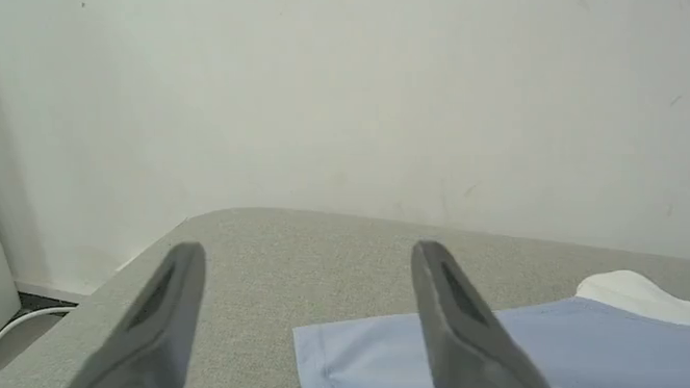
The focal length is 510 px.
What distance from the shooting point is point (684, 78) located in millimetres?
565

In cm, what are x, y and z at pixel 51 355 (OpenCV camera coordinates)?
(-21.6, 11.9, 36.9)

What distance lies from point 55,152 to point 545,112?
0.76 metres

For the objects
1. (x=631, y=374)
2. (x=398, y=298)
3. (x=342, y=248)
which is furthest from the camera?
(x=342, y=248)

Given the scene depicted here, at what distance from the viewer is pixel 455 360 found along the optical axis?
0.08 meters

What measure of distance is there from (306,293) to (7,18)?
2.248 ft

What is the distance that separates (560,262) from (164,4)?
0.58 meters

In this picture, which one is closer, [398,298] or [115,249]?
[398,298]

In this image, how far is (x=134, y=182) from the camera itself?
825 millimetres

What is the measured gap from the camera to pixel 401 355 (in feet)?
1.06

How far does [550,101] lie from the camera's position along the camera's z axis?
0.61 meters

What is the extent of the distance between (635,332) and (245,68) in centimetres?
54.5

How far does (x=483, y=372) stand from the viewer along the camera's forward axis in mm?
76

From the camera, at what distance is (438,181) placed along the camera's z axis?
2.261 feet

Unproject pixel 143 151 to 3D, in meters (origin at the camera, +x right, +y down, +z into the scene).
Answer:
(-0.317, -0.066, 0.792)

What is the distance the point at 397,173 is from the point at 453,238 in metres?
0.21

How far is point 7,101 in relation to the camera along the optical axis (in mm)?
817

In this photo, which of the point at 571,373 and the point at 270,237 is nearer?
the point at 571,373

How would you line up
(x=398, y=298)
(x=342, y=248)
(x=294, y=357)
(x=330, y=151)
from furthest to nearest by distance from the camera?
(x=330, y=151) → (x=342, y=248) → (x=398, y=298) → (x=294, y=357)

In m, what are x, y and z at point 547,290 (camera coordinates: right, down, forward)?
(0.159, 0.077, 0.413)

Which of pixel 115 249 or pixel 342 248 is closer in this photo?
pixel 342 248

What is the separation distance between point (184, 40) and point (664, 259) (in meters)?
0.62

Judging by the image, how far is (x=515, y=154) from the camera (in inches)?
25.53
